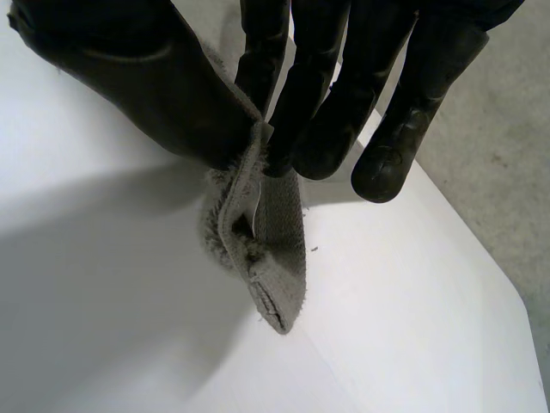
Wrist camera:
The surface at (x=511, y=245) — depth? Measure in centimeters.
60.0
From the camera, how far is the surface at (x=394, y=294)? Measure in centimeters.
28.5
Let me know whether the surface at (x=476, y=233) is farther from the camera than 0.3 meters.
yep
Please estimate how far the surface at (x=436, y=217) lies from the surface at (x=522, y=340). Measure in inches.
8.1
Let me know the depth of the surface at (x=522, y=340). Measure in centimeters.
47.4
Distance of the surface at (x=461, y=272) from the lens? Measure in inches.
17.5
